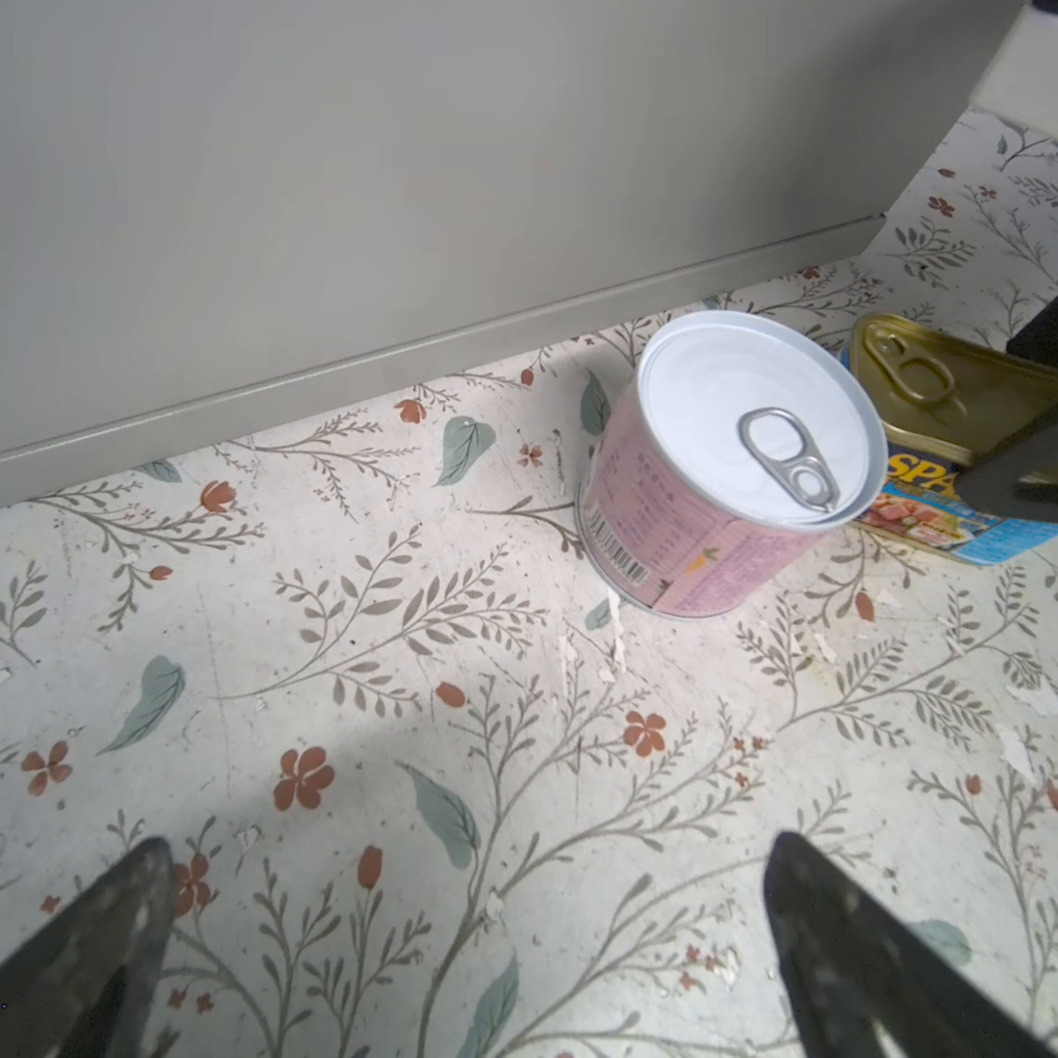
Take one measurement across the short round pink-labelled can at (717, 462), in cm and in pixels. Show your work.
True size ≈ 6.9 cm
Edge pixels: (640, 359), (792, 561)
Size in the image = √((792 - 640)² + (561 - 359)²) = 253 px
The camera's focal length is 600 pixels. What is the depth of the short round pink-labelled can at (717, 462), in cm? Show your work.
Distance = focal length · true size / size in the image = 600 · 6.9 / 253 = 16.4 cm
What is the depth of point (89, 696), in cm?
17.1
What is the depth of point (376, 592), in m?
0.197
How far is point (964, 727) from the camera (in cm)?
20.3
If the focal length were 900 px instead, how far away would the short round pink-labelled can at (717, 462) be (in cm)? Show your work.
Distance = focal length · true size / size in the image = 900 · 6.9 / 253 = 24.5 cm
